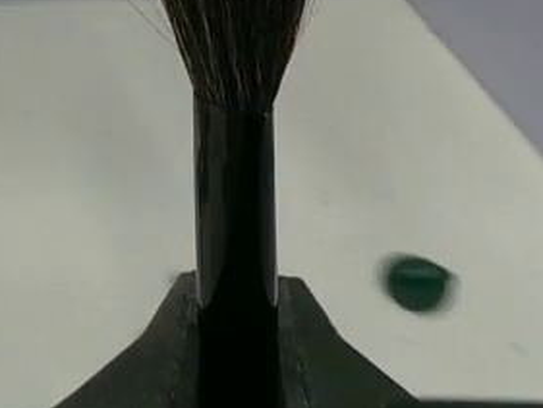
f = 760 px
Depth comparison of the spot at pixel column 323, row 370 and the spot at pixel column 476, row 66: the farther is the spot at pixel column 476, row 66.
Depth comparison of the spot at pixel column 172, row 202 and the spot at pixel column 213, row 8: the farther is the spot at pixel column 172, row 202.
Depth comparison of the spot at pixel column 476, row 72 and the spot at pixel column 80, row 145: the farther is the spot at pixel column 476, row 72.
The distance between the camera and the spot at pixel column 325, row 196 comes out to 24.2 inches.
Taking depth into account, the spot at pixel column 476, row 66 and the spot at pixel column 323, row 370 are 29.1 inches apart.
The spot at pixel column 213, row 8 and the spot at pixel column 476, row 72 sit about 28.8 inches from each other.
